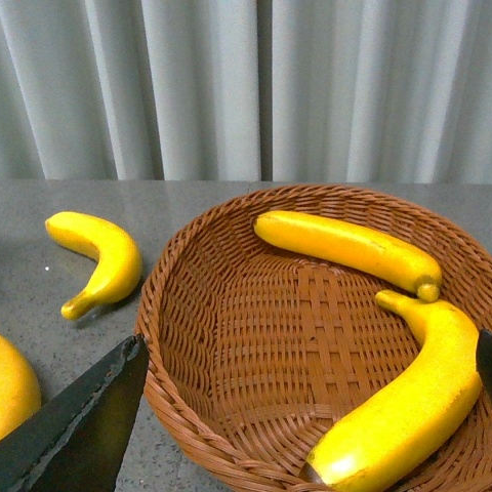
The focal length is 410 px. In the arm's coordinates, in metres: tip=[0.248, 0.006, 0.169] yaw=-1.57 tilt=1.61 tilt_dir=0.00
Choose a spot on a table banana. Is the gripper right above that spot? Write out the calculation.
Table banana: pixel (363, 248)
Where the gripper would land: below the image
Offset right in the image ≈ 0.076 m
Offset up in the image ≈ 0.246 m
Image right, in the arm's axes = (cos(yaw), sin(yaw)) = (cos(-1.57), sin(-1.57)) = (0.001, -1.000)
Image up, in the arm's axes = (-sin(yaw), cos(yaw)) = (1.000, 0.001)
Move = offset right · image right + offset up · image up = 0.076 · (0.001, -1.000) + 0.246 · (1.000, 0.001) = (0.246, -0.076) m
Target = tip + move = (0.248, 0.006) + (0.246, -0.076) = (0.494, -0.070) m
Distance to move = √(0.246² + (-0.076)²) = 0.257 m
Lined up (within 0.02 m)? 0.257 ≥ 0.02, so no
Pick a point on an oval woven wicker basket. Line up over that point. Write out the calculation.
Oval woven wicker basket: pixel (272, 340)
Where the gripper would land: below the image
Offset right in the image ≈ -0.007 m
Offset up in the image ≈ 0.166 m
Image right, in the arm's axes = (cos(yaw), sin(yaw)) = (cos(-1.57), sin(-1.57)) = (0.001, -1.000)
Image up, in the arm's axes = (-sin(yaw), cos(yaw)) = (1.000, 0.001)
Move = offset right · image right + offset up · image up = -0.007 · (0.001, -1.000) + 0.166 · (1.000, 0.001) = (0.166, 0.007) m
Target = tip + move = (0.248, 0.006) + (0.166, 0.007) = (0.414, 0.013) m
Distance to move = √(0.166² + 0.007²) = 0.166 m
Lined up already (within 0.02 m)? 0.166 ≥ 0.02, so no
